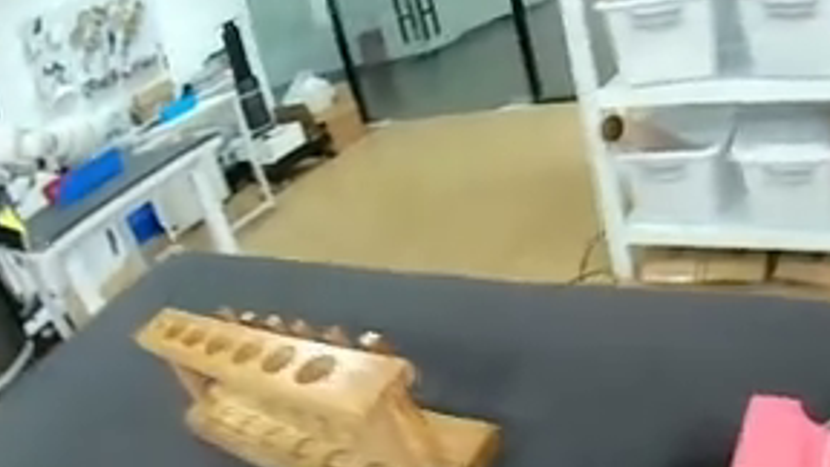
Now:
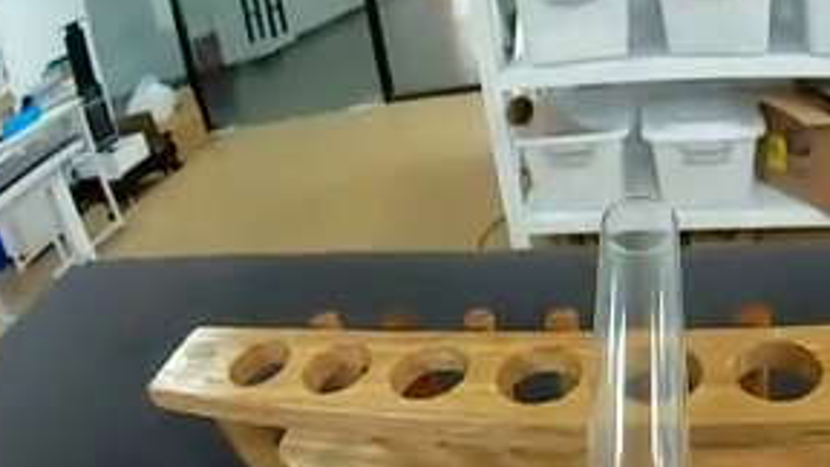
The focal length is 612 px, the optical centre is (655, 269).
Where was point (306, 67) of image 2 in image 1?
[459, 67]
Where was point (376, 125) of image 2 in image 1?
[520, 126]
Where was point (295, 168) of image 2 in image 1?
[439, 163]
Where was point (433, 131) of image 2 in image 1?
[570, 135]
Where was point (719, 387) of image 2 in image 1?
[288, 374]
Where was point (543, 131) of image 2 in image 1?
[640, 146]
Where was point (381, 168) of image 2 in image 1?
[518, 168]
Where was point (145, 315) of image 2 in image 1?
[200, 295]
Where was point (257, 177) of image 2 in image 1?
[404, 168]
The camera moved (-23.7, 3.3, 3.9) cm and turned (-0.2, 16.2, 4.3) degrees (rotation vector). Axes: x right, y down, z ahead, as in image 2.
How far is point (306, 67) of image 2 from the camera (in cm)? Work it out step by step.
In image 1: (459, 67)
Lens distortion: too large to triangulate
Depth by eye ≈ 315.4 cm
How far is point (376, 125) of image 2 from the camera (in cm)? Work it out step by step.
In image 1: (520, 126)
Lens distortion: too large to triangulate
Depth by eye ≈ 295.8 cm
